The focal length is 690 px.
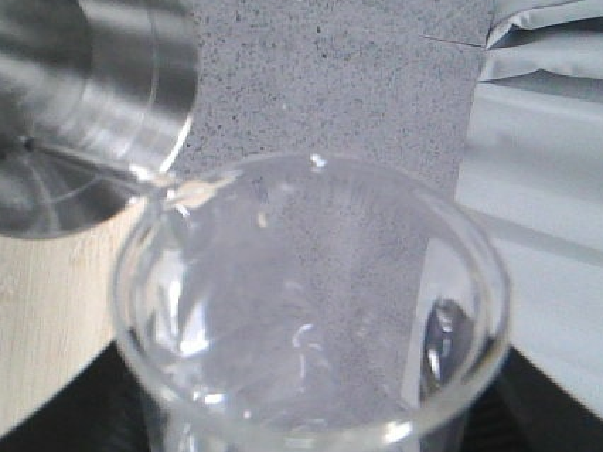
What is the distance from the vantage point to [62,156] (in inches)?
4.51

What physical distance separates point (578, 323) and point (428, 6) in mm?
268

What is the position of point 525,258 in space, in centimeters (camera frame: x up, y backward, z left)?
(-2.6, -56.7, -18.3)

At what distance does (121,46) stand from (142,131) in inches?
0.55

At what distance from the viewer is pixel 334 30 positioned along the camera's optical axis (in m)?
0.39

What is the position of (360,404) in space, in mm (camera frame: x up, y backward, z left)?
(-28, -112, -9)

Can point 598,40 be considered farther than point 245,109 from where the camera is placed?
Yes

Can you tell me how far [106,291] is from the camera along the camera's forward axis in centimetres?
29.6

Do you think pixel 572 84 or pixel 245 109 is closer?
pixel 245 109

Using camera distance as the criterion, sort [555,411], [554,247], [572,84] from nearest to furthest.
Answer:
1. [555,411]
2. [572,84]
3. [554,247]

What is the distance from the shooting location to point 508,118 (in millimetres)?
529

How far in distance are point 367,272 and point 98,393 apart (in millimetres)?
39

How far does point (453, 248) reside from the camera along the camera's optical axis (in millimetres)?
221

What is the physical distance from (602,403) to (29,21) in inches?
20.27

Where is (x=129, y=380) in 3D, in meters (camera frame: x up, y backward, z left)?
(-0.020, -0.092, 0.022)

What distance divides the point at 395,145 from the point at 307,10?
0.14m

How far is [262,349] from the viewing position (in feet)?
0.35

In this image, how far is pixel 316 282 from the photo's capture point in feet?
0.34

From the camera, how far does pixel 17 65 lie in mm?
113

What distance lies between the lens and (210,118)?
336 mm

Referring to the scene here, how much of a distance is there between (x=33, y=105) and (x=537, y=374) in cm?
8.9

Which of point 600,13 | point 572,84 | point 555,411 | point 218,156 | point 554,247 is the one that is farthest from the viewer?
point 554,247

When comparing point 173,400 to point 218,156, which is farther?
point 218,156
